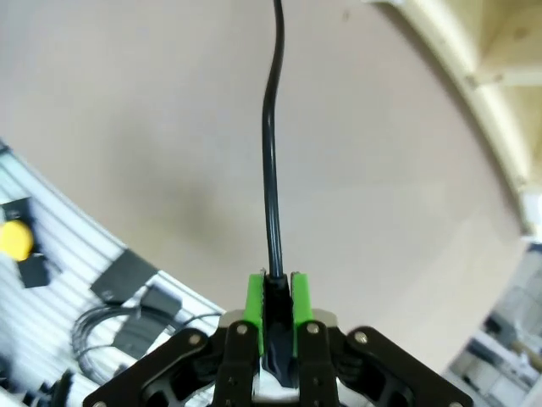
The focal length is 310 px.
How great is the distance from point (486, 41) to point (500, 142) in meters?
0.141

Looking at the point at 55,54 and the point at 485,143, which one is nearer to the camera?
the point at 55,54

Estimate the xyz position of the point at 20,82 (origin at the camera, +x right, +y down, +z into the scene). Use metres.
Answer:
(-0.268, -0.136, 0.228)

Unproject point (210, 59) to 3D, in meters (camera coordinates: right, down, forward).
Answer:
(-0.061, -0.151, 0.280)

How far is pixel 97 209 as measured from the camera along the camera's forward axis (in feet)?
0.925

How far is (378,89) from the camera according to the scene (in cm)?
33.1

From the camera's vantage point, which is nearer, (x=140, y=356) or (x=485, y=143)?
(x=485, y=143)

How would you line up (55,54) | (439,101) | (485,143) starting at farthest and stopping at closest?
(485,143)
(439,101)
(55,54)

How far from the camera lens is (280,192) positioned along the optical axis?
32.8 centimetres

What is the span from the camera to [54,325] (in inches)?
16.69

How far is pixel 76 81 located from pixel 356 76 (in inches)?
12.00

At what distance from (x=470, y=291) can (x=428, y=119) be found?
1.041 ft

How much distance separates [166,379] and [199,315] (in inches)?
17.11

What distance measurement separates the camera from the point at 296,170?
0.328 meters

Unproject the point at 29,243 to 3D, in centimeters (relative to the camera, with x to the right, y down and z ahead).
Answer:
(-37.7, 5.2, 37.1)

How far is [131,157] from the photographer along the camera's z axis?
281 millimetres

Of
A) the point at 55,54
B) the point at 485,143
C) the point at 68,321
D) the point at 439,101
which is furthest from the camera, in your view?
the point at 68,321

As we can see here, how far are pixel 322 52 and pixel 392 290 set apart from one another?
12.63 inches

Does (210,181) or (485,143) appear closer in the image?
(210,181)

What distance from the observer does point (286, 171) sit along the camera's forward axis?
12.79 inches

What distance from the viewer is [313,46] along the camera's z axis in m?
0.301

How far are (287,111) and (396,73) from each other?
0.154 m

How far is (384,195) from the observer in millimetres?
363
